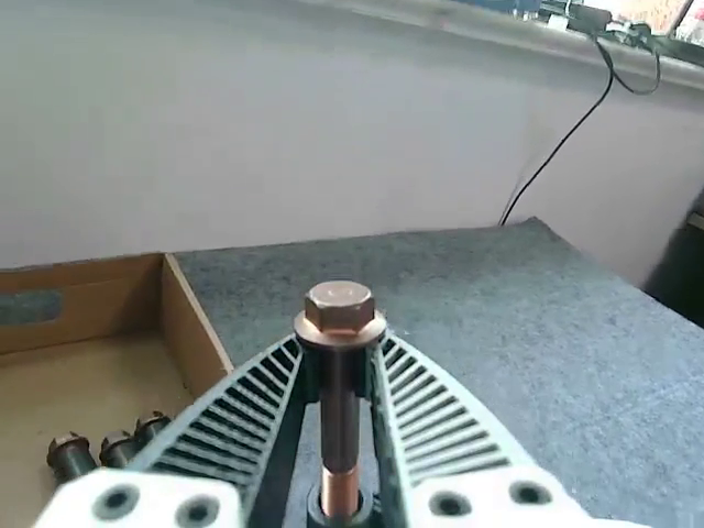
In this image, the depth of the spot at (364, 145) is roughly 501 mm.
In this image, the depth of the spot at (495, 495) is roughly 70 mm.
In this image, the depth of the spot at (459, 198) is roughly 614 mm.
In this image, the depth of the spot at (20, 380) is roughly 308 mm.
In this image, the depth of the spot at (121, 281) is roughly 329 mm.
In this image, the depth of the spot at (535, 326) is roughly 492 mm.
